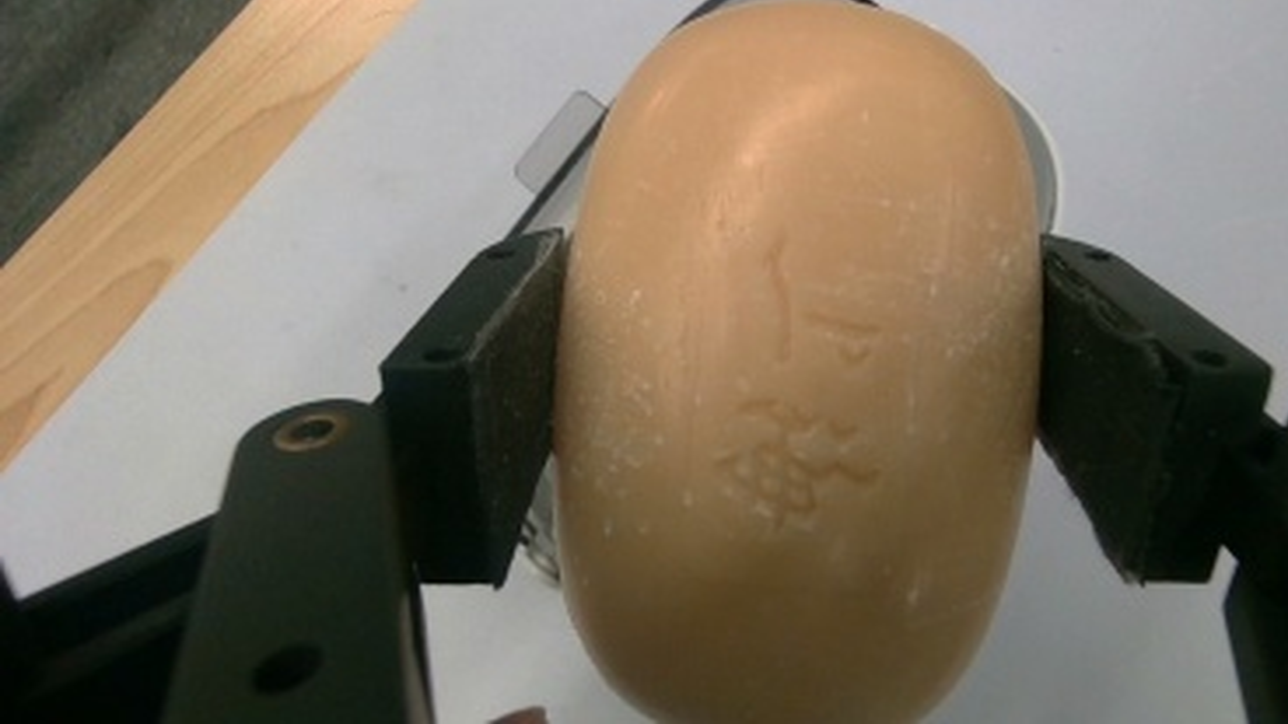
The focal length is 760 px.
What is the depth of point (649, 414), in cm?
7.9
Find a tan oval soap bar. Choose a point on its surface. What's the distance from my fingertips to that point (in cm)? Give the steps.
Where the fingertips would meet: pixel (775, 271), depth ≈ 10.8 cm
Tan oval soap bar: pixel (799, 351), depth ≈ 7.7 cm
Forward = object depth - fingertip depth = 7.7 - 10.8 = -3.1 cm
Right of the fingertips ≈ 0.1 cm
Down from the fingertips ≈ 0.9 cm
Distance = sqrt(forward^2 + right^2 + down^2) = sqrt((-3.1)^2 + 0.1^2 + 0.9^2) = 3.2 cm
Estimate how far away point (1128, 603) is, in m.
0.174
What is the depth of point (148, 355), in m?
0.204
